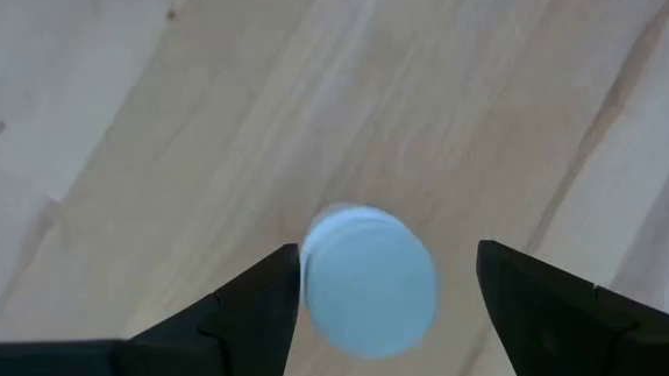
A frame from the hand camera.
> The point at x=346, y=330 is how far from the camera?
Approximately 96 millimetres
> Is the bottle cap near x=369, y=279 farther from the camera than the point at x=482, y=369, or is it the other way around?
The point at x=482, y=369
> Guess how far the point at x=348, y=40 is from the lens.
Approximately 169 millimetres
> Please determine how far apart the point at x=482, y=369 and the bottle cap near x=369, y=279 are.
Approximately 116 millimetres
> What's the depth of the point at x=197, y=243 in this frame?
Approximately 165 millimetres
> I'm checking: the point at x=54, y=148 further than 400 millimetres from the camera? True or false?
False
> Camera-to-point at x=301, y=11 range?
Approximately 168 millimetres
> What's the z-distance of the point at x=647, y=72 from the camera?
Approximately 178 millimetres
